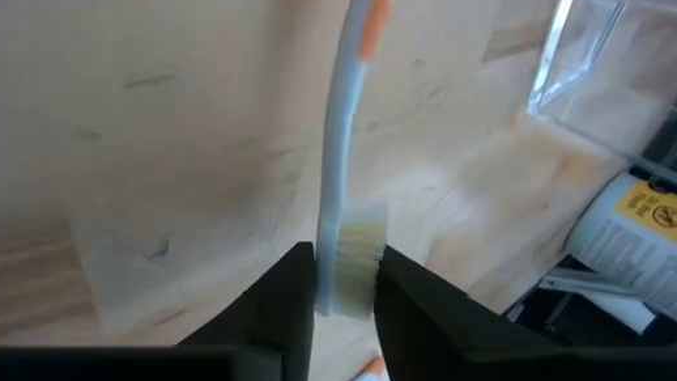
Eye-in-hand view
[INFO] the toothbrush at (348, 259) observed depth (m): 0.09
